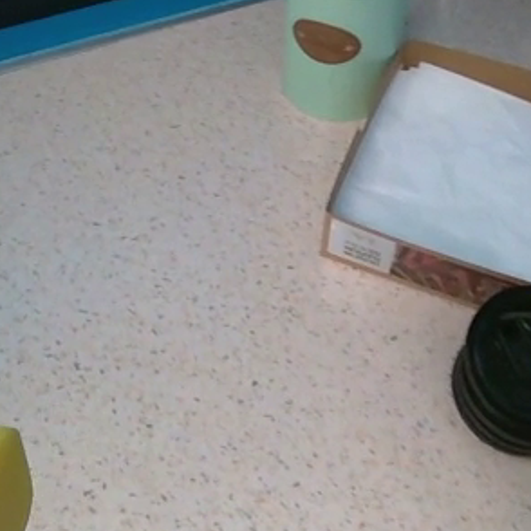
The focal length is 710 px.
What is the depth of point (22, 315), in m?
0.51
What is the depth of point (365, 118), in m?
0.65
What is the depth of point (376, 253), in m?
0.52
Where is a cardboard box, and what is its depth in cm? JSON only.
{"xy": [347, 242], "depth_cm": 52.2}
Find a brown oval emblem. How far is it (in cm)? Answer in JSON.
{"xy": [327, 44], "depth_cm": 57.8}
